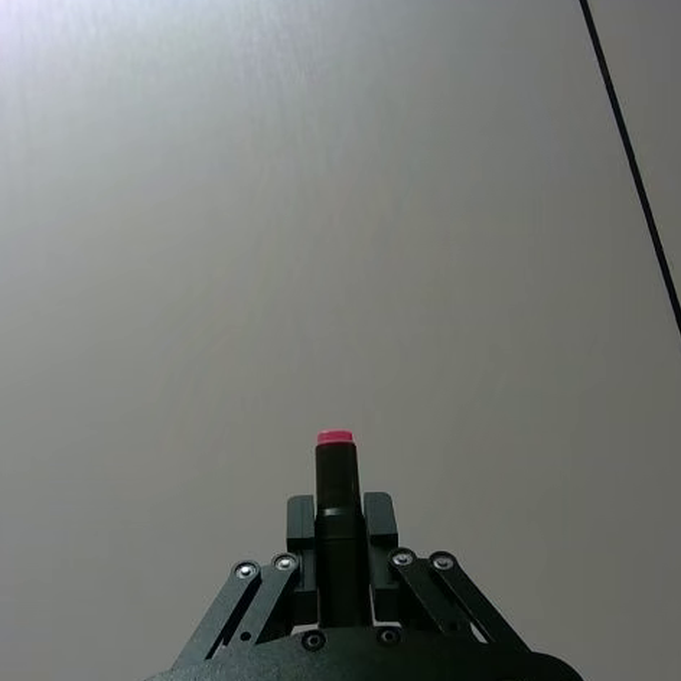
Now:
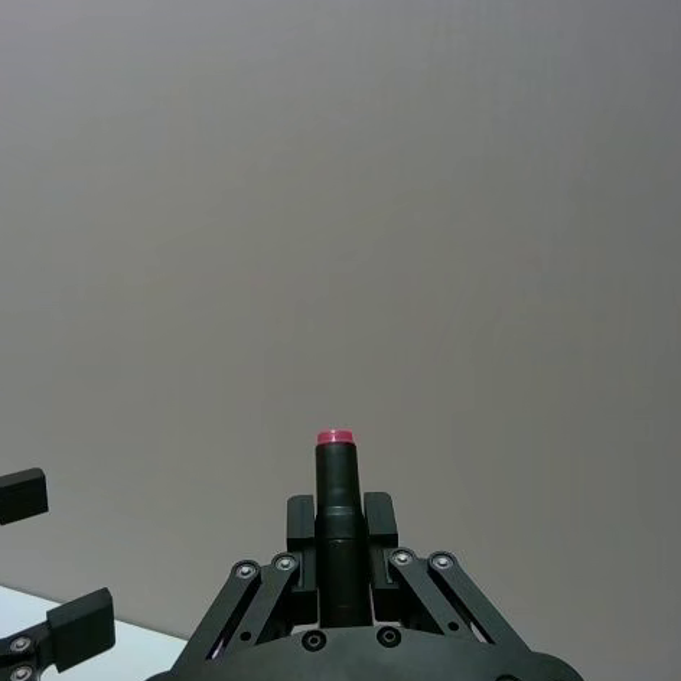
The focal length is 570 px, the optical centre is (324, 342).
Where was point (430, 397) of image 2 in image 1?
out of view
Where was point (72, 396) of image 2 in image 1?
out of view
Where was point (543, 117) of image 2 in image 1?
[411, 439]
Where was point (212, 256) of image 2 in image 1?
[140, 609]
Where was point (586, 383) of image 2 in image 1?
hidden
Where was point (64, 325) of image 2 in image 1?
out of view
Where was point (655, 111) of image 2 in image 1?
[498, 422]
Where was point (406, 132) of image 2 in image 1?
[299, 467]
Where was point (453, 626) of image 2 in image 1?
on the gripper
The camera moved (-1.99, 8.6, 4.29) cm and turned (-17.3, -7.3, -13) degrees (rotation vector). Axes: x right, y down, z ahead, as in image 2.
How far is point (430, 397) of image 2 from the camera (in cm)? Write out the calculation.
In image 1: out of view, so can't triangulate
Depth by eye ≈ 33.3 cm
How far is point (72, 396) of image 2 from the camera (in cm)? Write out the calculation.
In image 1: out of view, so can't triangulate
Depth by eye ≈ 43.5 cm
